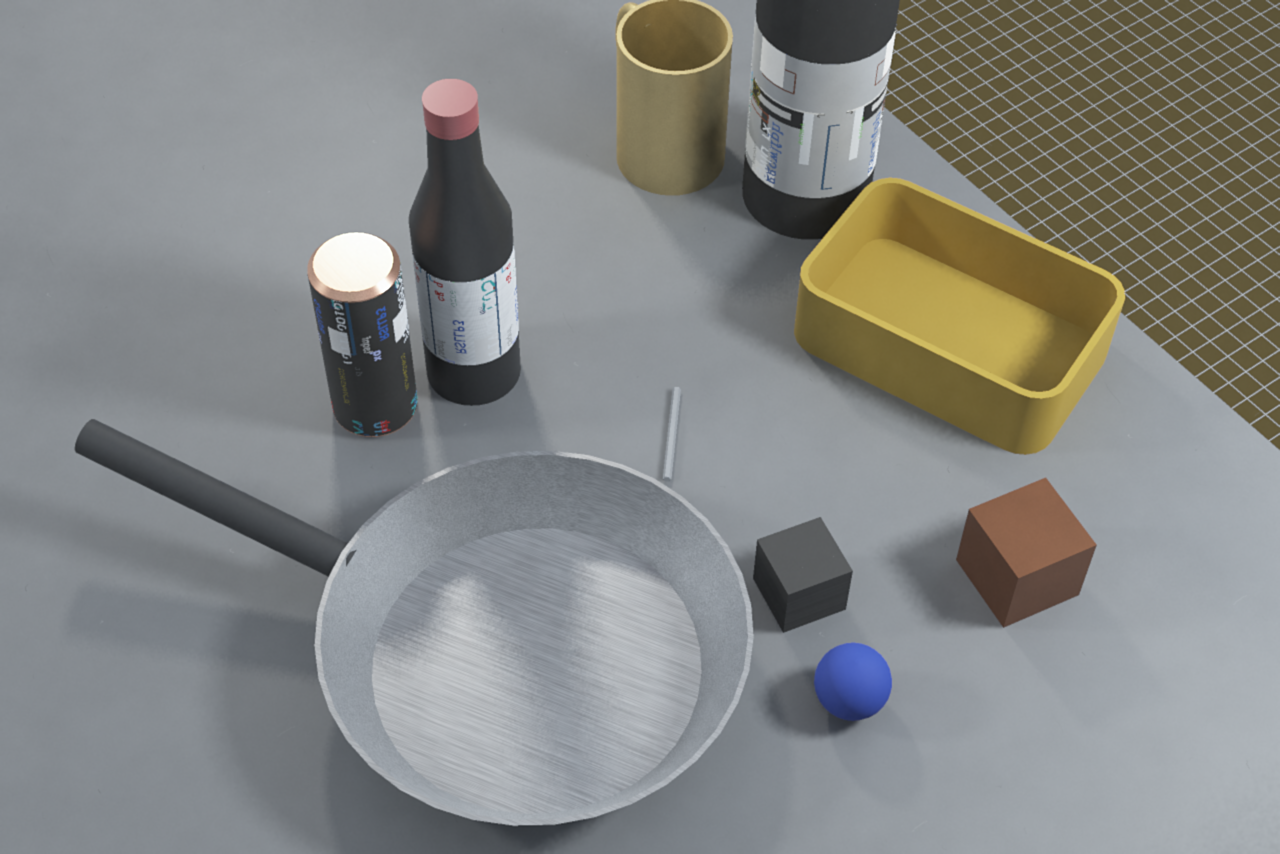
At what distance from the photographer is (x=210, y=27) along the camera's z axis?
1424mm

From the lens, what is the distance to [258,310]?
4.119ft

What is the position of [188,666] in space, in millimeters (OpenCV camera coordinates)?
(-255, 136, 1092)

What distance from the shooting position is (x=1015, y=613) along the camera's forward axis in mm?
1106

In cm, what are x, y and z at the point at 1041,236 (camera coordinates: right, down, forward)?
(49.0, -23.2, 235.3)

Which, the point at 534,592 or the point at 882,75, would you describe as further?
the point at 882,75

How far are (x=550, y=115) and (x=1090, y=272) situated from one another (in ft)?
1.315

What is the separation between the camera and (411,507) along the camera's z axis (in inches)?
43.91

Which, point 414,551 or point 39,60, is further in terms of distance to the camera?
point 39,60

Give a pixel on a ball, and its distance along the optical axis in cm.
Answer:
(853, 681), 104.5 cm

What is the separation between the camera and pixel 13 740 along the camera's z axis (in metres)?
1.062

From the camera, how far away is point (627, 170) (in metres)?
1.325

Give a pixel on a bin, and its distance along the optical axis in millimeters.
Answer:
(960,310), 1259 millimeters

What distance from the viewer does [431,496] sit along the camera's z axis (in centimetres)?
112.1

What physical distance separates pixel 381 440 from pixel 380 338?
3.70 inches

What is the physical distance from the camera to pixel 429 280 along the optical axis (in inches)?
44.33

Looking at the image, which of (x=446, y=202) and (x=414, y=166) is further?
(x=414, y=166)

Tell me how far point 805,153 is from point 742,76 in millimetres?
182

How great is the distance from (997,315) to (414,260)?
1.269 feet
